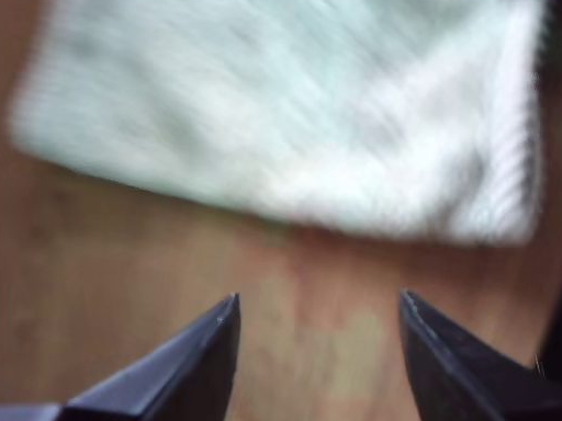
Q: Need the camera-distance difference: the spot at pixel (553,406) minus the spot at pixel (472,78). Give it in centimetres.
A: -12.4
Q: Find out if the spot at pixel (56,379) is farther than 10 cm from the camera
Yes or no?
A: Yes
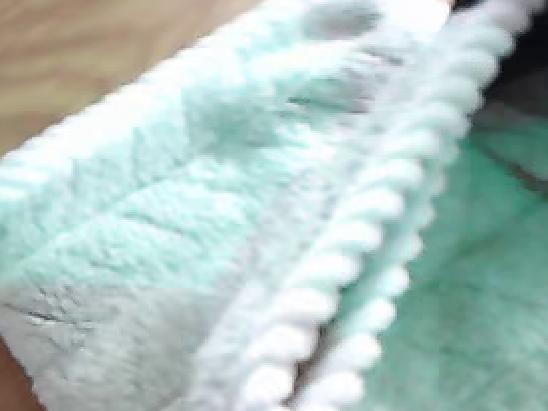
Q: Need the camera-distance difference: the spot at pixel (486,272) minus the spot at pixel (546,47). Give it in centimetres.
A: 3.1
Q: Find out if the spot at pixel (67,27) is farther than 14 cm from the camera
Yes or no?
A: Yes
